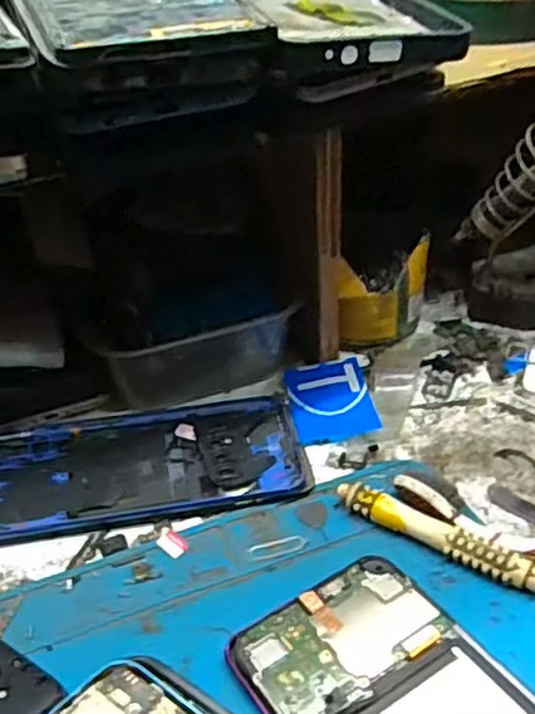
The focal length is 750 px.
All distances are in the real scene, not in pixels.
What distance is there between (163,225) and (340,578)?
0.664ft

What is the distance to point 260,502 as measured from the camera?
33.4 centimetres

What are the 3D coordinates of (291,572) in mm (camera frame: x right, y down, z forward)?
(10, 89, 305)

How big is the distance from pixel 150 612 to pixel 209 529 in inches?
1.90

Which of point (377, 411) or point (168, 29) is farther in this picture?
point (377, 411)

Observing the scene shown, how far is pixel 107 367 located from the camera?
381 mm

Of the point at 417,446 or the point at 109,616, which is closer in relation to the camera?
the point at 109,616

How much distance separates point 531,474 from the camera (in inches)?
13.55

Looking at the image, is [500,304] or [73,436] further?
[500,304]

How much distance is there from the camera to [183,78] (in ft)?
0.85

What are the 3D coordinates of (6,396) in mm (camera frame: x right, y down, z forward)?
(-133, 20, 375)

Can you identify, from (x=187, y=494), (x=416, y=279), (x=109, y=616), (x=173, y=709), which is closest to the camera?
(x=173, y=709)

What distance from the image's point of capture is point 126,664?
23.3 centimetres

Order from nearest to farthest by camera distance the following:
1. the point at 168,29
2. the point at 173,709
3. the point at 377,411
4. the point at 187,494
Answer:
the point at 173,709, the point at 168,29, the point at 187,494, the point at 377,411

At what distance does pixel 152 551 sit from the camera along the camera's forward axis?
31.5 cm

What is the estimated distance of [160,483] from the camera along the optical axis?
0.35 m

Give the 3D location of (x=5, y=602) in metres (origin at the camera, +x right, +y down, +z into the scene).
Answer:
(-0.107, 0.100, 0.294)

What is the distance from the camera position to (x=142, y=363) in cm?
39.1

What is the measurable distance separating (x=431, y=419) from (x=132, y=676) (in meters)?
0.21

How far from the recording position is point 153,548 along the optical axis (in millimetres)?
316

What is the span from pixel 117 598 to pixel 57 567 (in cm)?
3.5

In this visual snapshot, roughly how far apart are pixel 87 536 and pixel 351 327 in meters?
0.18

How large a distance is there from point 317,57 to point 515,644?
0.22 metres
